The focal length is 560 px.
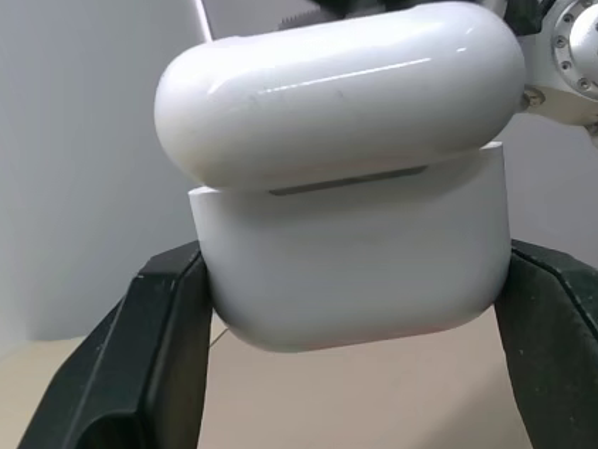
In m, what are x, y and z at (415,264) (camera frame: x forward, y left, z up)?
(0.084, -0.018, -0.006)

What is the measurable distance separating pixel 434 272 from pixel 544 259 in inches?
0.63

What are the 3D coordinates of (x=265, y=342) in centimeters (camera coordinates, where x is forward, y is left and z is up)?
(8.9, 0.5, -1.9)

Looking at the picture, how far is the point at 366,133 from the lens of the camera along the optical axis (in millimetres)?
71

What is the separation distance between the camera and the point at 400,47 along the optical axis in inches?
2.72

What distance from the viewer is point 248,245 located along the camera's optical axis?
8.4cm

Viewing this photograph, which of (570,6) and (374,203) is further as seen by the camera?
(570,6)

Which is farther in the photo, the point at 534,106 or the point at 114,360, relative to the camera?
the point at 534,106

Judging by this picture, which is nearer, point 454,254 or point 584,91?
point 454,254

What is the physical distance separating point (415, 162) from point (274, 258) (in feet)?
0.084

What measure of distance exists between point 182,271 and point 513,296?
52mm

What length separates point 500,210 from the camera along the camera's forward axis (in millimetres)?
84

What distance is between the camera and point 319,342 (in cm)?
8.9

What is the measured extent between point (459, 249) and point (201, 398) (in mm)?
46

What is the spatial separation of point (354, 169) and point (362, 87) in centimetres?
1.2

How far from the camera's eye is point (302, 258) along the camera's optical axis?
0.278 ft

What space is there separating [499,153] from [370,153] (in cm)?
2.3

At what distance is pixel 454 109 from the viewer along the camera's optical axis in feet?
0.228

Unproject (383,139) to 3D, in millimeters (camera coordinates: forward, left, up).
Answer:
(71, -11, 11)

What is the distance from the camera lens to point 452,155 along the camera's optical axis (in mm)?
76

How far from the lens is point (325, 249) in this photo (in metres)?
0.084
